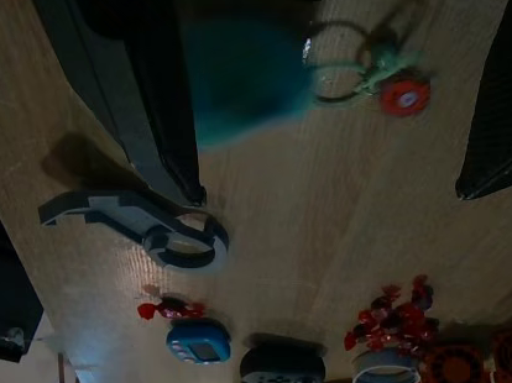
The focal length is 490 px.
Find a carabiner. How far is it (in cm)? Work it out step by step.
Position in the image: (137, 225)
Edges: (59, 195), (225, 252)
Size in the image = sqrt((225 - 59)**2 + (252 - 195)**2) = 176 px
Real size ~ 12.1 cm
Distance = focal length * real size / size in the image = 490 * 12.1 / 176 = 33.7 cm
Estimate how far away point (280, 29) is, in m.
0.230
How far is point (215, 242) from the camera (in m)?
0.357
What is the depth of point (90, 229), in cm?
35.3
